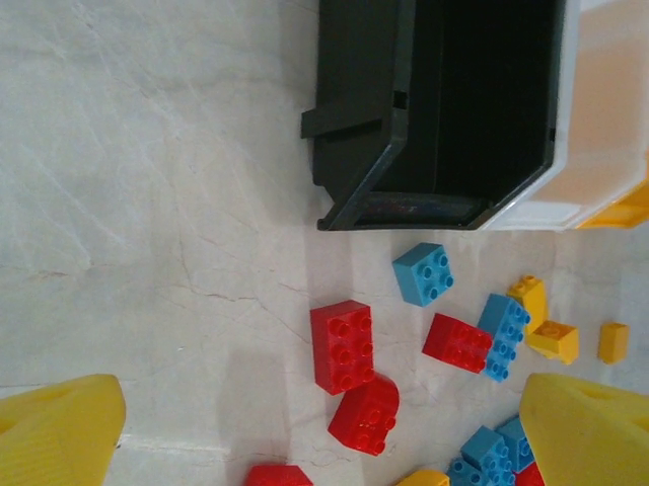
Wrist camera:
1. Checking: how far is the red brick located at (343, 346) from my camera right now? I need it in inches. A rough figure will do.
About 9 inches
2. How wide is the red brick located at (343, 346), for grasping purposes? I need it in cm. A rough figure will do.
About 4 centimetres
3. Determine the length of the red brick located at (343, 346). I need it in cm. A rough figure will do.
About 5 centimetres
